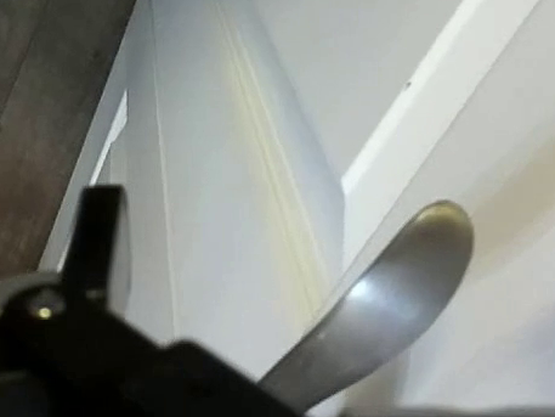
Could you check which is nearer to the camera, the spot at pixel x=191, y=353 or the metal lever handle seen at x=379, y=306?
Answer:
spot at pixel x=191, y=353
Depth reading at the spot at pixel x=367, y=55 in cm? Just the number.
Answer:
38
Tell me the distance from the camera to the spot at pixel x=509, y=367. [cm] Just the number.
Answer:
22
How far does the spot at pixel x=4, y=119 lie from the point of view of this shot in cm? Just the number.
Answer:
116
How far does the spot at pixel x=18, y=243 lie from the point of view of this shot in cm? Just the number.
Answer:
125
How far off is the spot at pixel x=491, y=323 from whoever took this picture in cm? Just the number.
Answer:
23
